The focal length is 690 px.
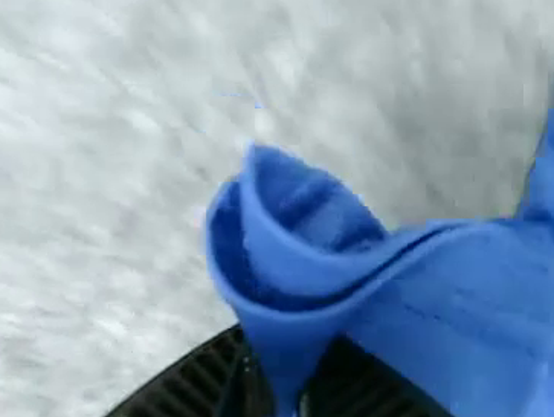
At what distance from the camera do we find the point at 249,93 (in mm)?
156

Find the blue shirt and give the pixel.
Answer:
[299, 232]

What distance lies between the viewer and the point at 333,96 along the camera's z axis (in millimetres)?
156

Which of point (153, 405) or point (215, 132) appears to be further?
point (215, 132)

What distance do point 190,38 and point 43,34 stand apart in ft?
0.10

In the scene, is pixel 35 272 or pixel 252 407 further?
pixel 35 272

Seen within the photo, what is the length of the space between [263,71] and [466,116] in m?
0.05

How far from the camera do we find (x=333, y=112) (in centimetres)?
15.7

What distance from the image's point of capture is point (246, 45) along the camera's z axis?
5.97 inches

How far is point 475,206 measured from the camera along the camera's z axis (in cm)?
16.6

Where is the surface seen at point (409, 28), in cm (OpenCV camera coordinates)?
(2.9, -3.9, 15.0)

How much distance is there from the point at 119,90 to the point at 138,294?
51mm

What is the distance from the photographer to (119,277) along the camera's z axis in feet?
0.57

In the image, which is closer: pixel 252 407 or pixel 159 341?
pixel 252 407

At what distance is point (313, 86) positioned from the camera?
0.15 meters

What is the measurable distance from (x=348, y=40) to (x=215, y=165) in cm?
4.1

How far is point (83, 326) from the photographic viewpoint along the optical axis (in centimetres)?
17.9

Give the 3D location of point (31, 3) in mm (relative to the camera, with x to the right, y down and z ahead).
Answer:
(-51, -43, 149)
